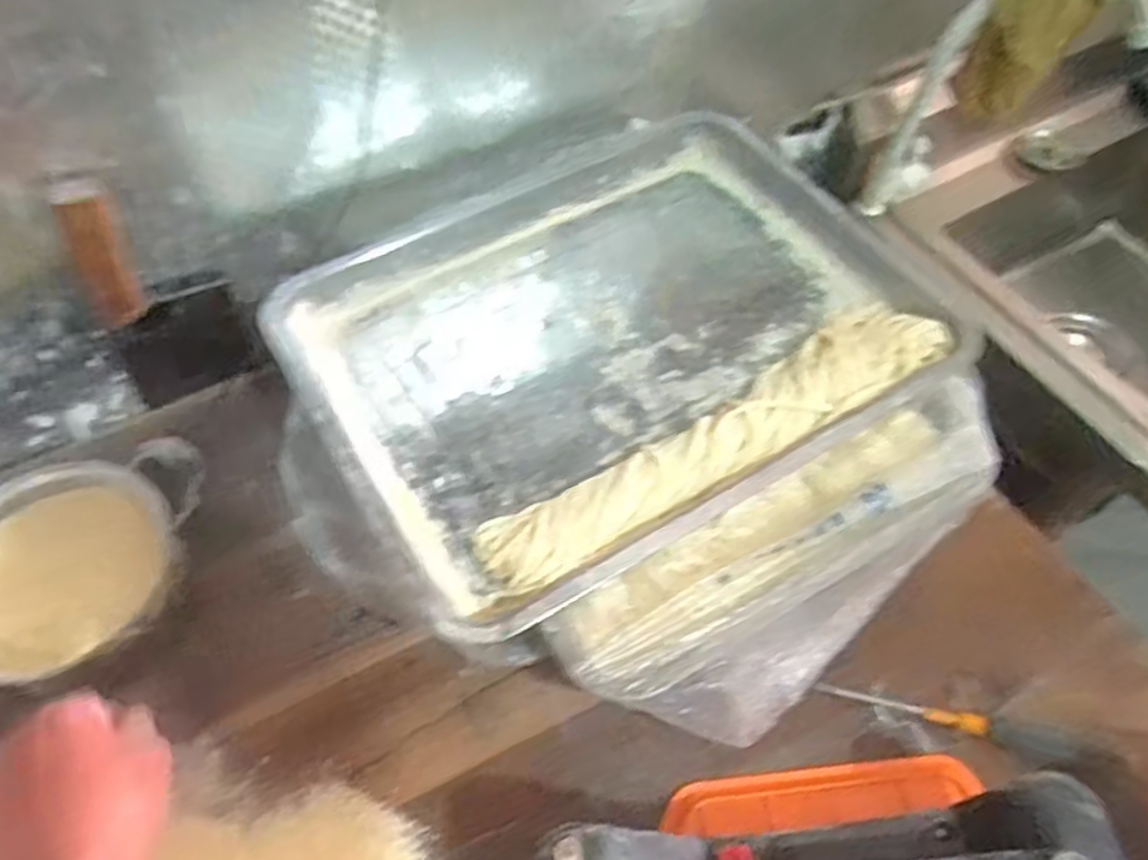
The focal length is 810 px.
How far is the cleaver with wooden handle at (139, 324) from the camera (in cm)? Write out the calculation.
Edge pixels: (90, 178), (197, 392)
Actual size: about 18.2 cm
Apparent size = sqrt((197 - 90)^2 + (392 - 178)^2) = 239 px
Depth = focal length * actual size / apparent size = 810 * 18.2 / 239 = 61.7 cm
